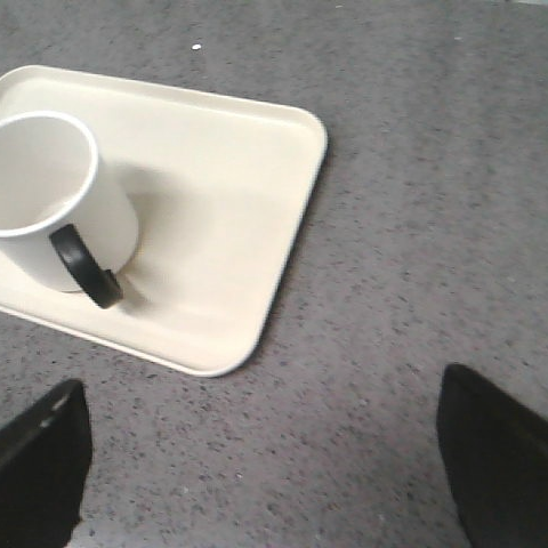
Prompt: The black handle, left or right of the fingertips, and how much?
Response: left by 9.8 cm

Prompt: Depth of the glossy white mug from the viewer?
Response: 40.1 cm

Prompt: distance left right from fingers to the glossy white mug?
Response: left by 16.8 cm

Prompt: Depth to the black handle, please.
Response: 32.7 cm

